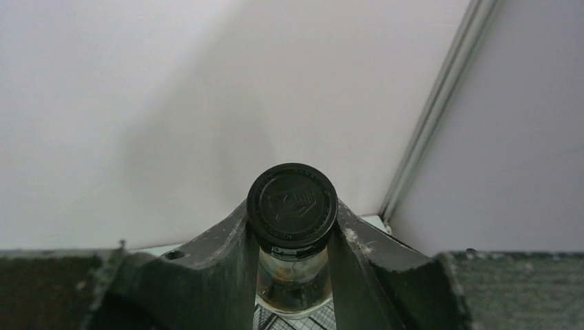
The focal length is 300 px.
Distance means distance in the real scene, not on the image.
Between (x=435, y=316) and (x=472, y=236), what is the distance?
1.943 ft

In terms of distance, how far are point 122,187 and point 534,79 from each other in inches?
25.93

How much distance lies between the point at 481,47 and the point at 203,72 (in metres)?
0.445

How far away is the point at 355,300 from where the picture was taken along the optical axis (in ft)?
0.247

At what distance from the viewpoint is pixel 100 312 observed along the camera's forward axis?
3.1 cm

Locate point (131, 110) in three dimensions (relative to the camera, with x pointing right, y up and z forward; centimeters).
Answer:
(-23.4, 8.0, 42.2)

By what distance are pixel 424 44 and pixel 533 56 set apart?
14.9 centimetres

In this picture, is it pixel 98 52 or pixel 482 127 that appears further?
pixel 482 127

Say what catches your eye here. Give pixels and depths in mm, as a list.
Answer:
- close bottle (293, 206): 102 mm
- wall (172, 82): 413 mm

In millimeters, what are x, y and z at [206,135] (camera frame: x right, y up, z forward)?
(-145, 50, 486)

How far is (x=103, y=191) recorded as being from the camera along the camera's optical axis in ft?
1.646

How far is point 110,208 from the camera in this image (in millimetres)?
531

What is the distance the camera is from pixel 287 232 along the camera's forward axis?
0.323 ft

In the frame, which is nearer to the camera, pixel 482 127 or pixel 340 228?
pixel 340 228

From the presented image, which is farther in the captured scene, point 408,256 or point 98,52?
point 98,52

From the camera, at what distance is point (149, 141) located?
46.3cm

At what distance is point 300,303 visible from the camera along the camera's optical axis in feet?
0.459

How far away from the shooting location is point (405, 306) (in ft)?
0.167
